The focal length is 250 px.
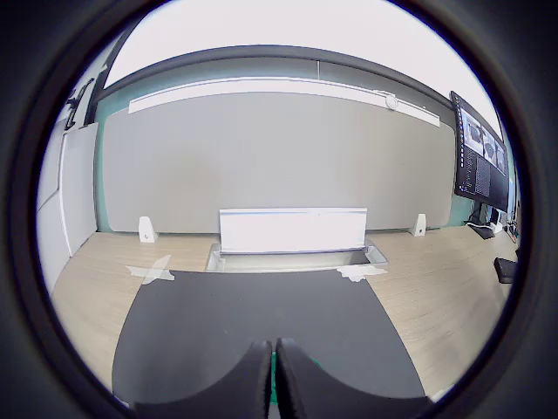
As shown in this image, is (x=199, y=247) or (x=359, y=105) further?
(x=199, y=247)

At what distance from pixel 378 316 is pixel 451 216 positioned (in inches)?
22.43

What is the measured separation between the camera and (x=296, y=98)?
1.391 feet

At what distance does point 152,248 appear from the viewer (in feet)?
1.539

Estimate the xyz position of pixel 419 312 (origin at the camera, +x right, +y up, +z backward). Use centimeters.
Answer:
(21.8, -15.2, -28.9)

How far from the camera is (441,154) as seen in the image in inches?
19.27

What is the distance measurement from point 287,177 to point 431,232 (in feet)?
1.464

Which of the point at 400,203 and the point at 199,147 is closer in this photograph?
the point at 199,147

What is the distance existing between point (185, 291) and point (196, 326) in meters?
0.085

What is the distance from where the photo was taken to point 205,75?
422 millimetres

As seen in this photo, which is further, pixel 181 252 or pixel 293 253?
pixel 293 253

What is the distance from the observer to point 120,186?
1.482ft

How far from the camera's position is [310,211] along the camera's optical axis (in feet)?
1.660

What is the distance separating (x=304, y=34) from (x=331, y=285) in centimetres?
50.6

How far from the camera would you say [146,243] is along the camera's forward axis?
0.487 m

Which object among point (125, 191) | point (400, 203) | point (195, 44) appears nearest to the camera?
point (195, 44)

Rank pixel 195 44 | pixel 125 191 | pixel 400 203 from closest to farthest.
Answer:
pixel 195 44
pixel 125 191
pixel 400 203

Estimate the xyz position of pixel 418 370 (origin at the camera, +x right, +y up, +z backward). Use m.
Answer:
(0.172, -0.195, -0.174)

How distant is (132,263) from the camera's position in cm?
40.2

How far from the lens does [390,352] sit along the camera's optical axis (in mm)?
227

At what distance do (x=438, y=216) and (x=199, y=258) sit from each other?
629mm

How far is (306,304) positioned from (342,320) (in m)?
0.063

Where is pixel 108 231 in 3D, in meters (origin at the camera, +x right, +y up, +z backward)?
(-0.512, -0.046, -0.530)
